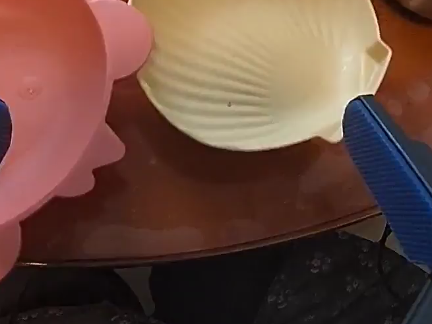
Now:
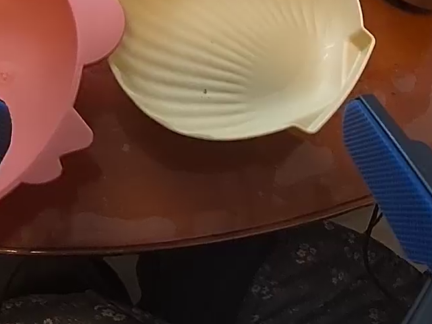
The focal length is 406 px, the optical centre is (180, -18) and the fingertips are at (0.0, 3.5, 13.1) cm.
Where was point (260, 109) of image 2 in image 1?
[284, 120]
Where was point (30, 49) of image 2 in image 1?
[57, 64]
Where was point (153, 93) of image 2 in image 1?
[180, 107]
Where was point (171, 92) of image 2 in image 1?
[198, 105]
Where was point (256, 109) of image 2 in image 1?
[280, 121]
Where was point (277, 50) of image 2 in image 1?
[298, 63]
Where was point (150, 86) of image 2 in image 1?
[177, 100]
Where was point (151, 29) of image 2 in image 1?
[175, 44]
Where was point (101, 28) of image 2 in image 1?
[129, 44]
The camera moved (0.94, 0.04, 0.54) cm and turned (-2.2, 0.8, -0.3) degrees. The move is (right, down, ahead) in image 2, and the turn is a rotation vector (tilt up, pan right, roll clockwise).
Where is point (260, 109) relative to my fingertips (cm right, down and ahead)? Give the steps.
Same point in image 1: (284, 120)
Lens distortion: too large to triangulate
Estimated depth ≈ 19.4 cm
Right of the camera ≈ 4.0 cm
Down from the camera ≈ 6.4 cm
From the fingertips = (right, down, depth) - fingertips = (4.0, 6.4, 19.4) - (0.0, 3.5, 13.1) = (4.0, 2.9, 6.3) cm
Is that point where the fingertips would close? no
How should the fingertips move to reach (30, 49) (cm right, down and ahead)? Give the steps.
Same point in image 1: (57, 64)
Lens distortion: too large to triangulate
Estimated depth ≈ 19.7 cm
Right of the camera ≈ -7.7 cm
Down from the camera ≈ 3.5 cm
From the fingertips = (right, down, depth) - fingertips = (-7.7, 3.5, 19.7) - (0.0, 3.5, 13.1) = (-7.7, 0.0, 6.6) cm
Is that point where the fingertips would close? no
